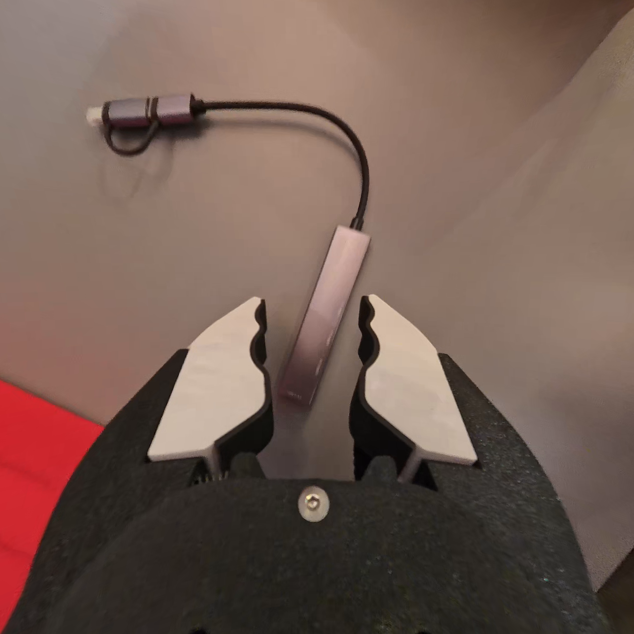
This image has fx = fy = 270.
**how far away is the adapter located at (147, 111) from the camera in this shot
Roughly is fine.**
The depth is 146 millimeters.

**Estimate the distance that separates the hub located at (326, 319) and the grey counter located at (480, 240). Roughly is fine.**
Looks like 105 millimeters.

**The surface at (358, 30): more than 79 millimeters from the lens or not? (Y/N)**
Y.

**Under 400 millimeters from the camera, the hub located at (326, 319)? (Y/N)**
Y.

**Let me check the distance from the surface at (312, 585) to the adapter located at (147, 111). Roughly is fine.**
Just about 208 millimeters.

**Can you estimate how far the surface at (85, 24) is from the red bin located at (37, 452)? Roughly is fine.**
That's roughly 233 millimeters.

**Give the depth of the grey counter located at (480, 240) relative to the camera. Roughly is fine.**
Around 161 millimeters.

**The red bin located at (37, 452) closer than 200 millimeters to the lens? (Y/N)**
Y.

